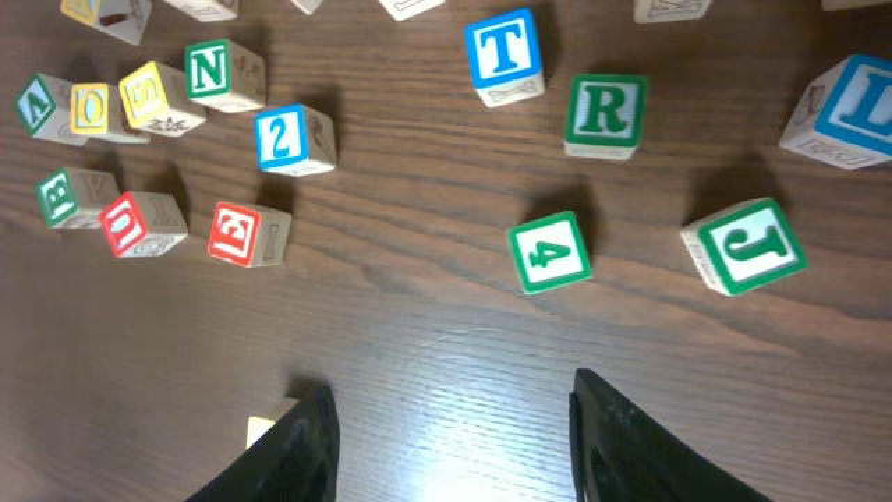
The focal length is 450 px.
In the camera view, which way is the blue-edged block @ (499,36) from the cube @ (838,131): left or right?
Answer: left
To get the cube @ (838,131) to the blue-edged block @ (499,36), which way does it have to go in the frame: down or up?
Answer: up
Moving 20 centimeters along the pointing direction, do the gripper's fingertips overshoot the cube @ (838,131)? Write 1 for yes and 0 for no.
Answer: 1
